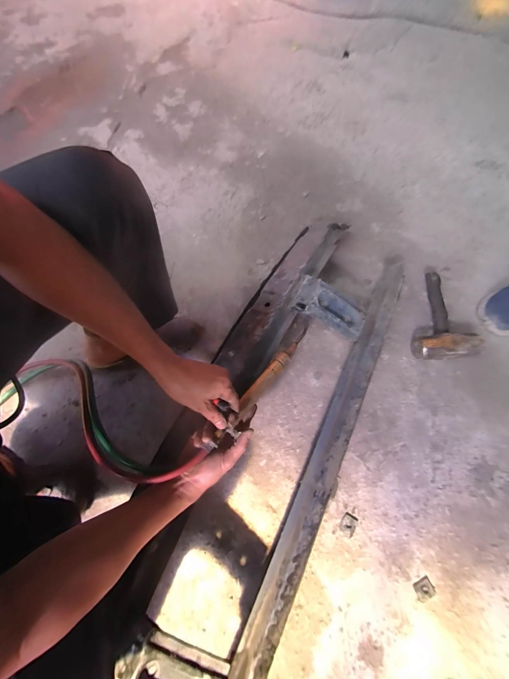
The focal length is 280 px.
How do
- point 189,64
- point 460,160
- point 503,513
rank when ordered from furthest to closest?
point 189,64, point 460,160, point 503,513

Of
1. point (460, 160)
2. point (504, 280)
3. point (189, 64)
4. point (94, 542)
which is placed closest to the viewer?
point (94, 542)

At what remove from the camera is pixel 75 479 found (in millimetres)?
580

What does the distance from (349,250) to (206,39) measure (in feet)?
3.894

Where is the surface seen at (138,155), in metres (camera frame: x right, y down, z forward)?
(-0.399, -0.631, 0.962)

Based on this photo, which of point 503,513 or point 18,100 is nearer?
point 503,513

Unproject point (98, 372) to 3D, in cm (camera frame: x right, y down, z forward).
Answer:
(-38.3, 8.3, 67.9)

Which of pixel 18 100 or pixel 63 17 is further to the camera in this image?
pixel 63 17

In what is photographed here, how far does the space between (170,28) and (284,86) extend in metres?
0.603

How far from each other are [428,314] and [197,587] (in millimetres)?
861

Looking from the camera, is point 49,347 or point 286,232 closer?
point 49,347

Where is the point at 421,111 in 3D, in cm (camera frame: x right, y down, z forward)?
(63.4, -86.4, 107.4)

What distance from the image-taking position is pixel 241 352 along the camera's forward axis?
22.72 inches

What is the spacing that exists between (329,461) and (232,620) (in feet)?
1.170

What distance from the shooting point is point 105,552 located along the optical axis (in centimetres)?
32.5

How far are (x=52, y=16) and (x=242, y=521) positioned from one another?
2.058m

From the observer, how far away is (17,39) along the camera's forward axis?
45.06 inches

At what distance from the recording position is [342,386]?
0.630 m

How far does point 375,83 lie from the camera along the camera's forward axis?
1154 mm

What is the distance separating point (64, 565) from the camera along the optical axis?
11.77 inches

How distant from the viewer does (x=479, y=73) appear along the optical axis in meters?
1.205

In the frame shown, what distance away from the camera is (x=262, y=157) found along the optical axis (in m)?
0.978

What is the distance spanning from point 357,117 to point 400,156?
25.8 cm
